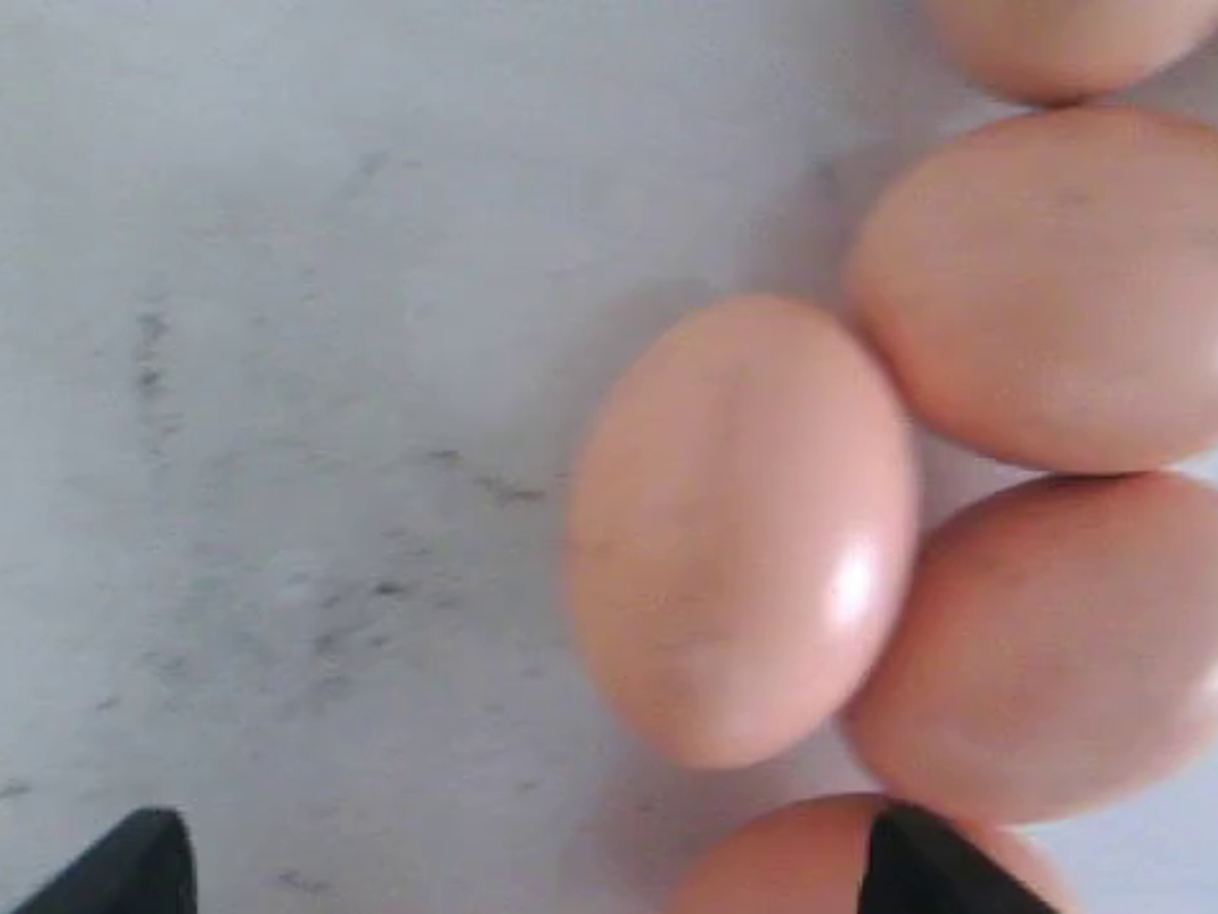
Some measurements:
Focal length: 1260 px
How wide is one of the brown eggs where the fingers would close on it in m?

0.040 m

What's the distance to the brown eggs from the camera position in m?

0.135 m

